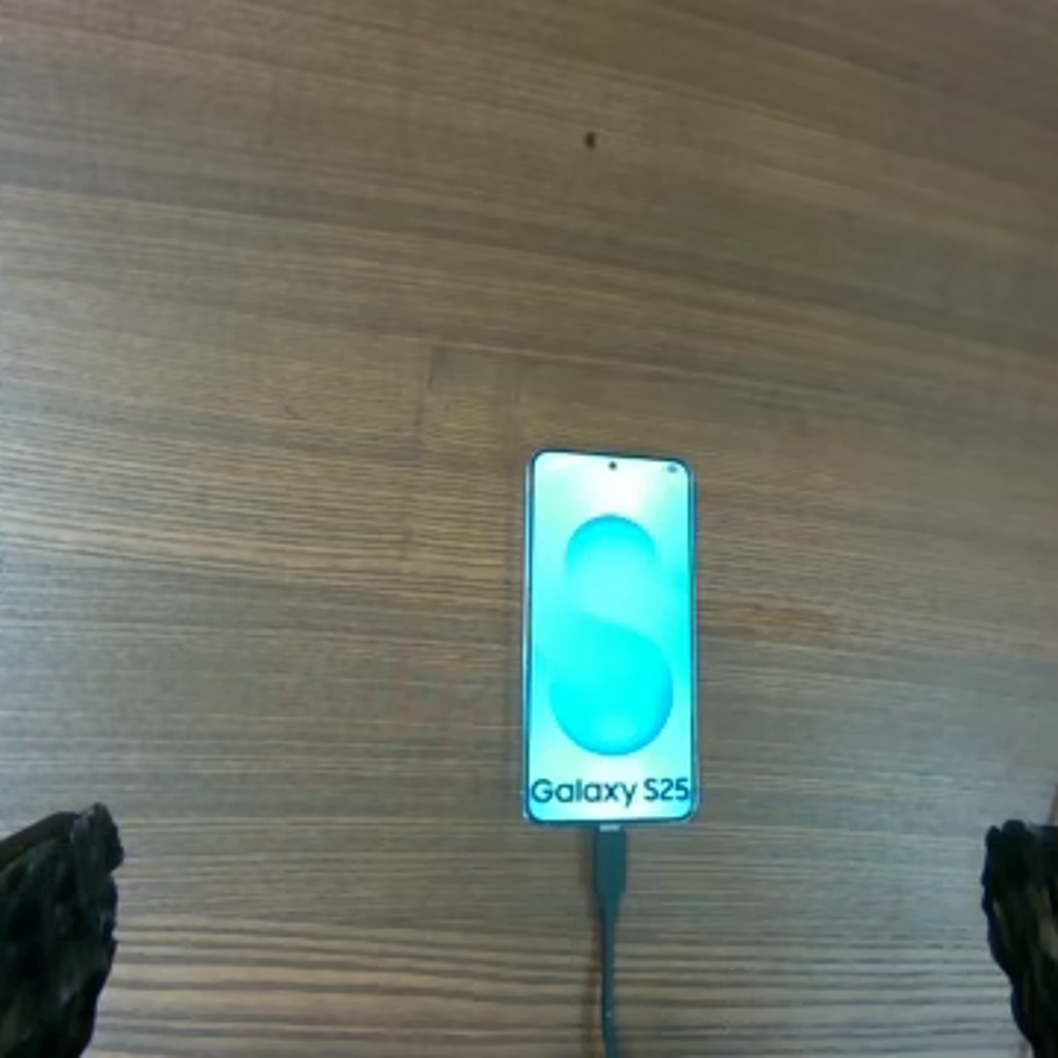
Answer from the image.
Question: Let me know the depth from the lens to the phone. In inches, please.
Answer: 14.9 inches

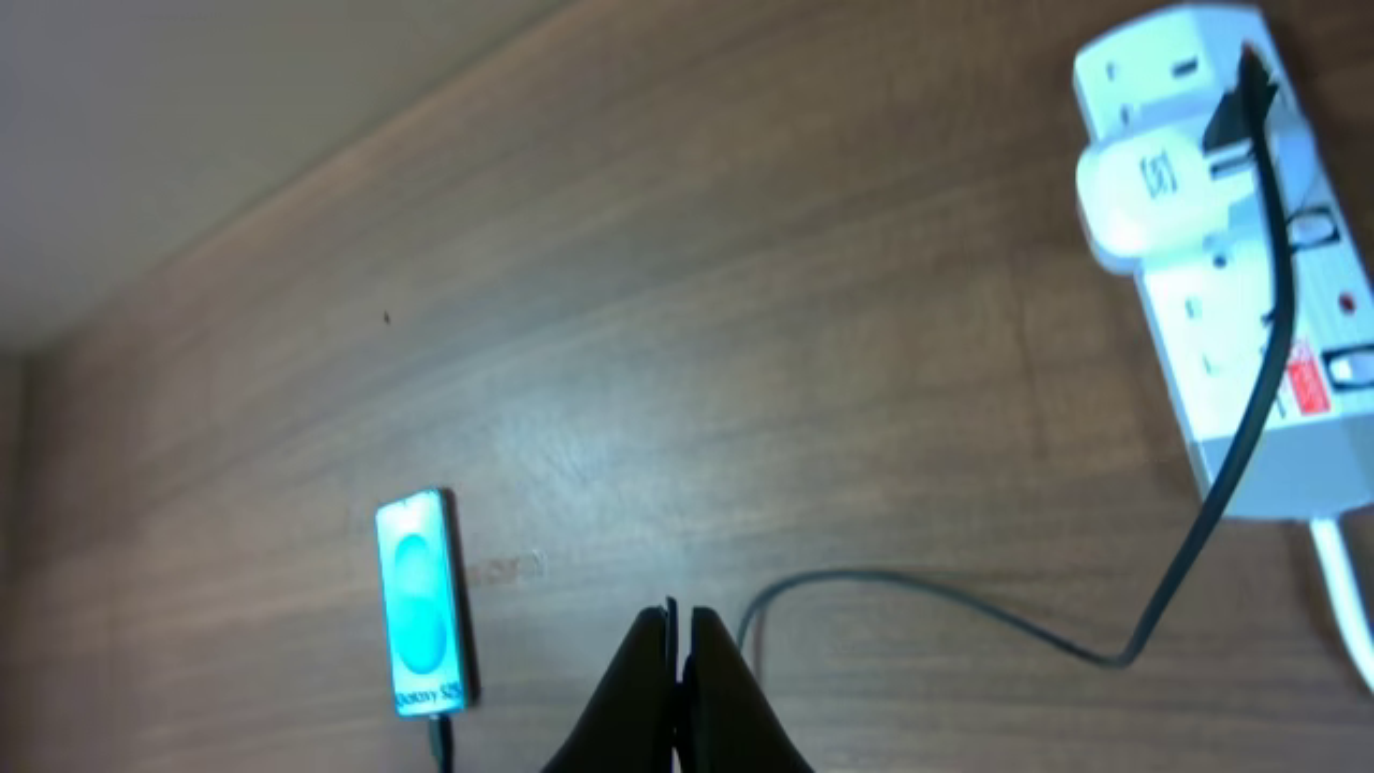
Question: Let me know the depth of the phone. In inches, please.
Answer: 19.0 inches

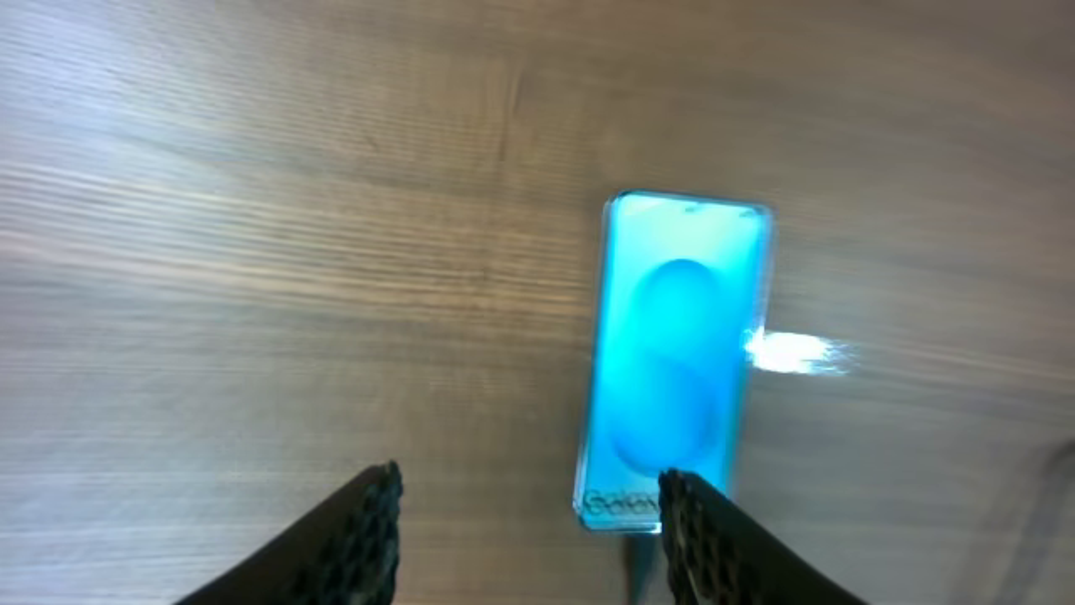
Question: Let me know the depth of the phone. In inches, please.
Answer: 8.9 inches

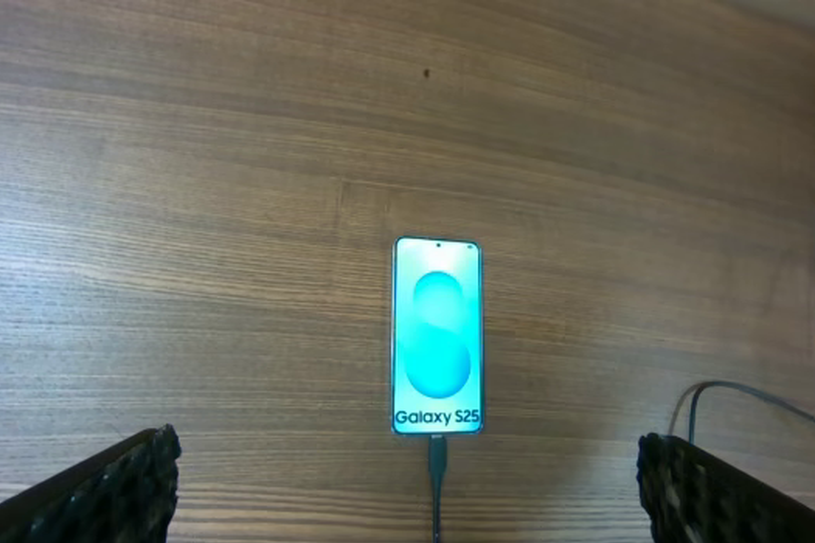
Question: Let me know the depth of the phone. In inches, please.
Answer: 14.8 inches

